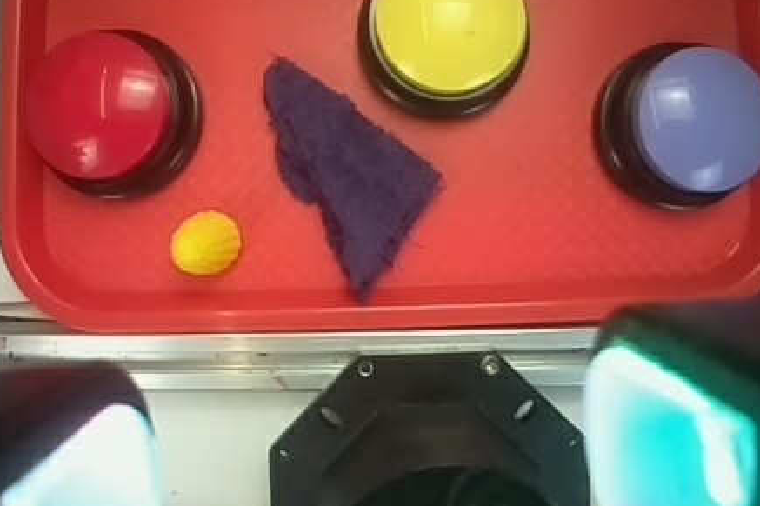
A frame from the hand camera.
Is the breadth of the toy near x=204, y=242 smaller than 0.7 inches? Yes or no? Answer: No
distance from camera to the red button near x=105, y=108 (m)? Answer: Around 0.264 metres
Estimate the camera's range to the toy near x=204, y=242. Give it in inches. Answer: Around 10.4 inches
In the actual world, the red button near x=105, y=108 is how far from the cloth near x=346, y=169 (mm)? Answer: Around 117 millimetres
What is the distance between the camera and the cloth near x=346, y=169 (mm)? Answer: Around 279 millimetres
